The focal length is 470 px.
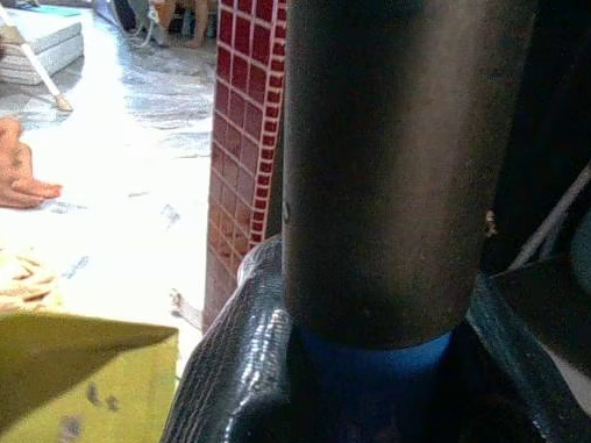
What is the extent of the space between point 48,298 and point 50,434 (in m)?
0.71

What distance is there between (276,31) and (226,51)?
11.8cm

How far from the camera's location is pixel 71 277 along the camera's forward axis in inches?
49.34

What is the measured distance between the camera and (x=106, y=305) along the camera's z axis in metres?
1.18

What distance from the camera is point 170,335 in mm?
619

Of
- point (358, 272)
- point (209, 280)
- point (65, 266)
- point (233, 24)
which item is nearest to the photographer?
point (358, 272)

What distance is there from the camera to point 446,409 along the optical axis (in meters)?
0.06

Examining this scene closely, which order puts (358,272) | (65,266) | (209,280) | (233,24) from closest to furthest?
(358,272), (233,24), (209,280), (65,266)

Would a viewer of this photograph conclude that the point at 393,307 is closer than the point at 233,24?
Yes

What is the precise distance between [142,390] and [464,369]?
0.59 meters

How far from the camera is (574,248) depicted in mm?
887

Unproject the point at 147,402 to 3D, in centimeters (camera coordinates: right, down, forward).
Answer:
(-17.8, 21.9, 56.8)

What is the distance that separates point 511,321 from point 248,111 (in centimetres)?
53.8

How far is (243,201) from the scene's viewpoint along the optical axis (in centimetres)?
64.8

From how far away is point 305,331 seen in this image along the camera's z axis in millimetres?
60

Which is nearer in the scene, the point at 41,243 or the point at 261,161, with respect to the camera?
the point at 261,161

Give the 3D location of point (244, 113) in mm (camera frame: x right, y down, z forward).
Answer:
(-62, -133, 583)

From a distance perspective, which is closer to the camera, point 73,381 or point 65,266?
point 73,381

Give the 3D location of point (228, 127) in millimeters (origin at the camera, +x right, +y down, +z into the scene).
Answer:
(-89, -126, 634)

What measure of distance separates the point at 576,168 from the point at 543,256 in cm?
18.5

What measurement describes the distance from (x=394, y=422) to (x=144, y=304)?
1222 millimetres

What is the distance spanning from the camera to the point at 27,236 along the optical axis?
1.37m

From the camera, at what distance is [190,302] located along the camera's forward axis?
112.4 centimetres
